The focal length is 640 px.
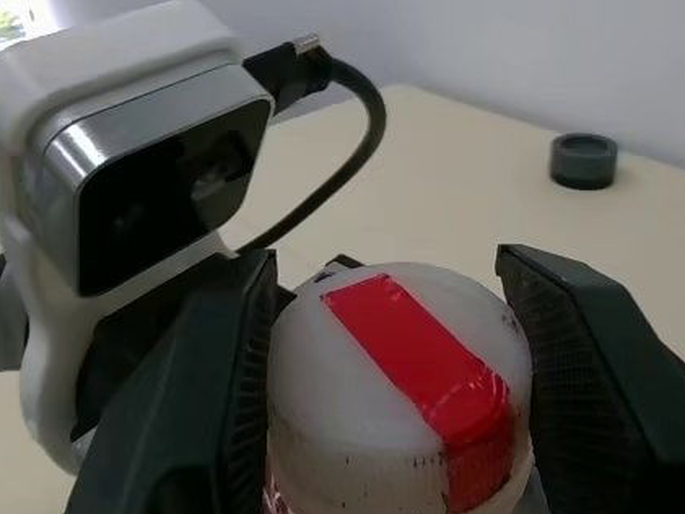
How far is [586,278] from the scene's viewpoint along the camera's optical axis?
8.3 cm

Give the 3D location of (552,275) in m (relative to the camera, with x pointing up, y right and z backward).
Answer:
(-0.002, 0.028, -0.085)

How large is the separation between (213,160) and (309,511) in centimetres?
6.4

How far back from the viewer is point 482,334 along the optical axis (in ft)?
0.291

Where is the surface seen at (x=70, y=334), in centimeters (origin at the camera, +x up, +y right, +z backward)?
(-1.7, -5.9, -13.7)

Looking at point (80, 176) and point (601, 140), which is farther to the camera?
point (601, 140)

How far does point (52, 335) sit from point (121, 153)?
0.181ft

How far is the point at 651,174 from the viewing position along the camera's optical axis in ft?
2.022

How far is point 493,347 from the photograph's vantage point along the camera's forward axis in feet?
0.285

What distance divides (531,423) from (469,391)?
1.3cm

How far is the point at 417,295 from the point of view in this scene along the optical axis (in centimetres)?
9.4

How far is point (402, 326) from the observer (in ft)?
0.295

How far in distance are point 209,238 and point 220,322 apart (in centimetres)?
8.0

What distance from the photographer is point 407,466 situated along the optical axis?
79mm

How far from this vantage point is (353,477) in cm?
8.2

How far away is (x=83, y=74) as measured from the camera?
0.343 ft

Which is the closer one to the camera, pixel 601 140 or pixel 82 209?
pixel 82 209

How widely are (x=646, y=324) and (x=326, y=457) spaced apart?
0.137 ft

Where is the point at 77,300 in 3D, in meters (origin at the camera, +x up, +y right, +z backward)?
(-0.009, -0.055, -0.132)

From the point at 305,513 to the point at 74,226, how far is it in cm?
5.8
